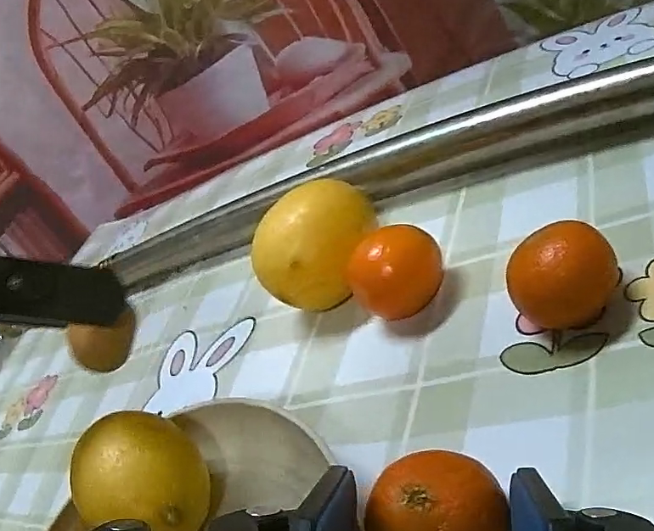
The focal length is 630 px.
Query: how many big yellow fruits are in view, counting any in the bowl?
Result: Two
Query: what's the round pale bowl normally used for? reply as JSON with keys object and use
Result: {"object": "bowl", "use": "holding or serving food"}
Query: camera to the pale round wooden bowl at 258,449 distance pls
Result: Around 227 mm.
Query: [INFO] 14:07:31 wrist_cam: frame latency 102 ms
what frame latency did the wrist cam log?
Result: The wrist cam logged a frame latency of 102 ms.
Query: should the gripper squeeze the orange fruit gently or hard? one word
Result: Gently
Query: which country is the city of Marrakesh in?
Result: Morocco
